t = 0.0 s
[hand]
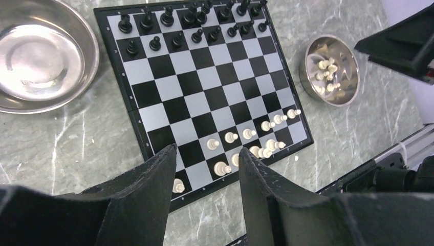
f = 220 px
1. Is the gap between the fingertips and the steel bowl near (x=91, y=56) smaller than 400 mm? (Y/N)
Y.
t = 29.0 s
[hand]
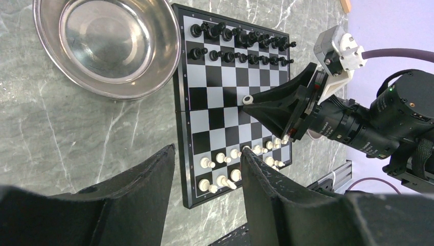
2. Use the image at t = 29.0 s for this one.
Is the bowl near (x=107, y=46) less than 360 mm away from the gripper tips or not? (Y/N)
Y.
